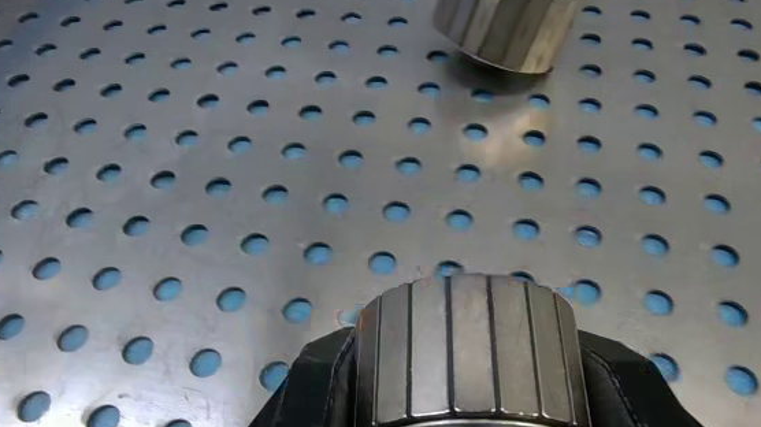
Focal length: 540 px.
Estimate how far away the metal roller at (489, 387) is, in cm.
7.9
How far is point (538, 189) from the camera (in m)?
0.135
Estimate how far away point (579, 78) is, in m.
0.158
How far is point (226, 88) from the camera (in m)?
0.159
